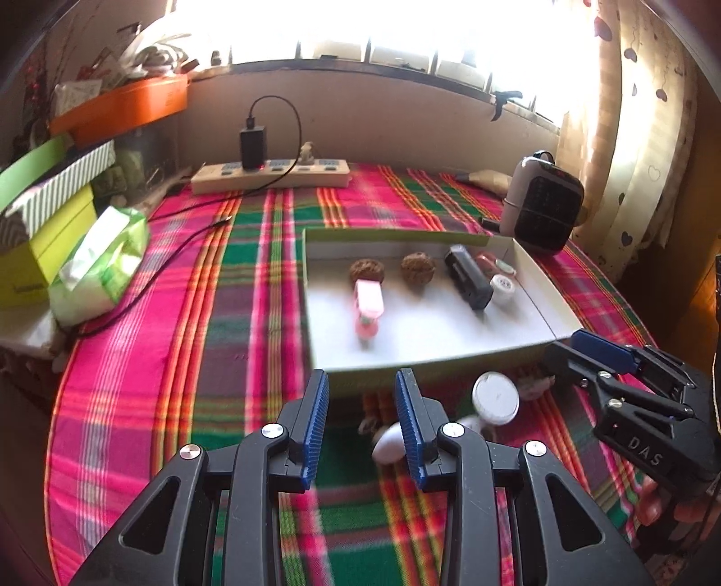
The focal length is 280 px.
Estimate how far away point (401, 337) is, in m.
0.212
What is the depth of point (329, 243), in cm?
25.4
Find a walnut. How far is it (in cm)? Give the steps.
Position in the image: (417, 267)
Edges: (418, 252), (418, 286)
Span in pixels = 286 − 252 = 34 px
True span ≈ 3.0 cm
Depth = focal length × true span ÷ span in pixels = 280 × 3.0 ÷ 34 = 24.7 cm
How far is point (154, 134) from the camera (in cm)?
32.1
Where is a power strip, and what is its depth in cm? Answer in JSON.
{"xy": [326, 171], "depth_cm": 38.7}
